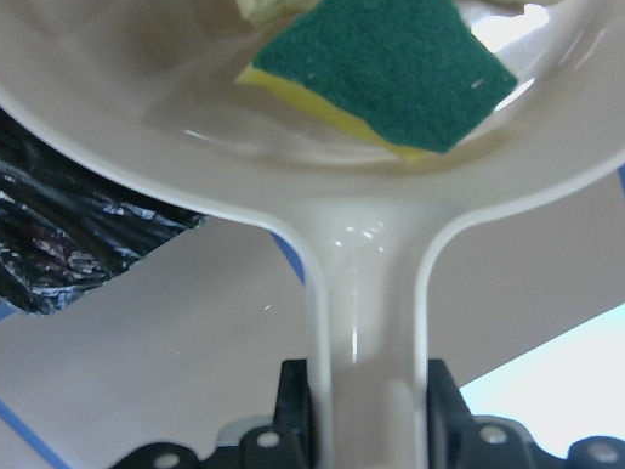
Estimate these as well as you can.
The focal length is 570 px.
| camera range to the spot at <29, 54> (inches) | 6 |
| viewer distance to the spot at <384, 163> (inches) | 7 |
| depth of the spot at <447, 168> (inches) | 7 |
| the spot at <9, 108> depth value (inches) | 5 |
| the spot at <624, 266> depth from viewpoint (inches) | 17 |
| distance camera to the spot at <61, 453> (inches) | 16 |
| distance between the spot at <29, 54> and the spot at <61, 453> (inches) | 14 |
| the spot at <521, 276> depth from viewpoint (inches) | 17 |
